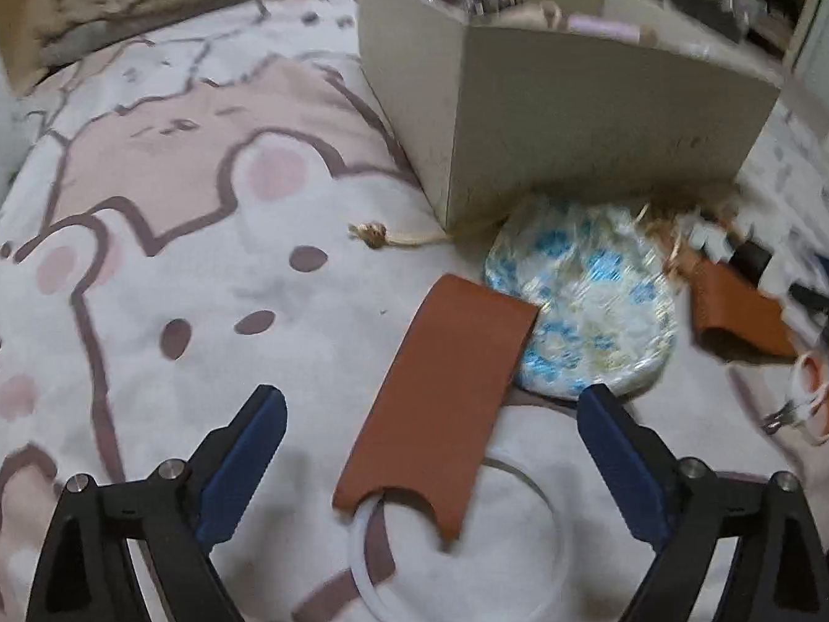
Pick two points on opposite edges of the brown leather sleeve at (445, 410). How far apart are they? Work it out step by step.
Actual size ≈ 4.5 cm
Endpoints: (380, 387), (493, 427)
Size in the image = √((493 − 380)² + (427 − 387)²) = 120 px
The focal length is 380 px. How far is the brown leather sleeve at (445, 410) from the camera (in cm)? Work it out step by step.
Distance = focal length × actual size ÷ size in the image = 380 × 4.5 ÷ 120 = 14.2 cm
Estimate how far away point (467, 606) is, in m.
0.099
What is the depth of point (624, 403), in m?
0.151
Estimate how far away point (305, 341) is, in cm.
16.0
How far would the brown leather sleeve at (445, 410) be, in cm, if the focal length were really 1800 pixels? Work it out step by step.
Distance = focal length × actual size ÷ size in the image = 1800 × 4.5 ÷ 120 = 67.5 cm
